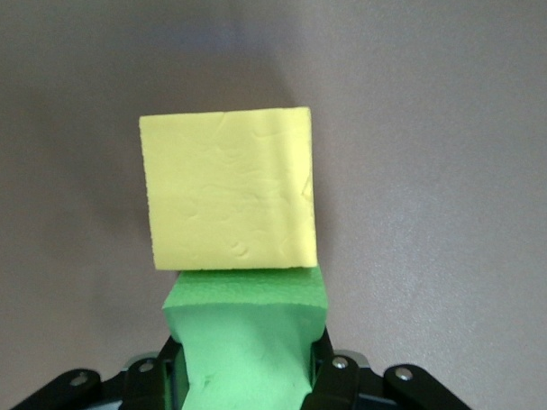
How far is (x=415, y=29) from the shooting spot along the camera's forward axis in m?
0.166

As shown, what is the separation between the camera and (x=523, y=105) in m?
0.166

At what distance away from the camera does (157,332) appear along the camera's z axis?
20.6 cm

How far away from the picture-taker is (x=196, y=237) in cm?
12.9

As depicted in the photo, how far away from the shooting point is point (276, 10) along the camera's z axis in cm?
17.2

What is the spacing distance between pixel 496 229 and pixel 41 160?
250mm

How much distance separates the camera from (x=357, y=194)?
0.594 ft

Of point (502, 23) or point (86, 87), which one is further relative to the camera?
point (86, 87)

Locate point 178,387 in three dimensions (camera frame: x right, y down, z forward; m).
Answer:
(-0.034, 0.065, 0.125)

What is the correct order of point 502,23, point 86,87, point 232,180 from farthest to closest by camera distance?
point 86,87 → point 502,23 → point 232,180

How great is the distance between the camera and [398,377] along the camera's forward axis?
105 mm

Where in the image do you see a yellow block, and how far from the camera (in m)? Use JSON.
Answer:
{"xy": [229, 193], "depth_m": 0.126}

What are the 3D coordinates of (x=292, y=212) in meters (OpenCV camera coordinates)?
(0.007, 0.003, 0.125)

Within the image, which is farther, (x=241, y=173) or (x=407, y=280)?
(x=407, y=280)

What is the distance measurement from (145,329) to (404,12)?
22.0cm

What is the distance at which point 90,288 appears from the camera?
20.5cm

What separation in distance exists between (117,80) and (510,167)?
20.8cm

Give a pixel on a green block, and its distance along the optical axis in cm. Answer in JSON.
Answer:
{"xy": [247, 341], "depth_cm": 12.6}

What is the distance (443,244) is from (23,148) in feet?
0.779
